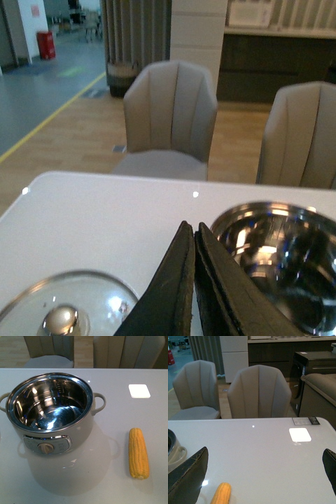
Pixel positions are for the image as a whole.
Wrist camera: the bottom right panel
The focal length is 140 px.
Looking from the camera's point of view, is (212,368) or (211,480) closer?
(211,480)

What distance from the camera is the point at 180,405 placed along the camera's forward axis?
4.920ft

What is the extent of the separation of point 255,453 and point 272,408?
0.590m

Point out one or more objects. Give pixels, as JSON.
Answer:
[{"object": "beige sofa", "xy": [332, 393]}]

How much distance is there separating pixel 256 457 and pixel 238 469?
0.095 meters

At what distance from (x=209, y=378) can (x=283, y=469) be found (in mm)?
1125

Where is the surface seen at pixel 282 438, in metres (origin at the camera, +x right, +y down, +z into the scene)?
(0.146, 0.089, 0.662)

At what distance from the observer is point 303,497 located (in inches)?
16.65

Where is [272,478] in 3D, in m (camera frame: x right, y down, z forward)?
(0.070, 0.204, 0.480)

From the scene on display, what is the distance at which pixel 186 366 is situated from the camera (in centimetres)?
133.4

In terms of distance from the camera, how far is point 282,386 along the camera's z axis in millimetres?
996

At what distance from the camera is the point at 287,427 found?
2.429 feet

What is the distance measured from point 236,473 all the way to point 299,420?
47.4 cm

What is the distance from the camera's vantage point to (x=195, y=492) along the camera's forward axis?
0.274 feet

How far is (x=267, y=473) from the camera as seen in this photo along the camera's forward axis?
1.630ft

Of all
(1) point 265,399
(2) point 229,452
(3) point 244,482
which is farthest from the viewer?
(1) point 265,399

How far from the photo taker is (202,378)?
53.24 inches
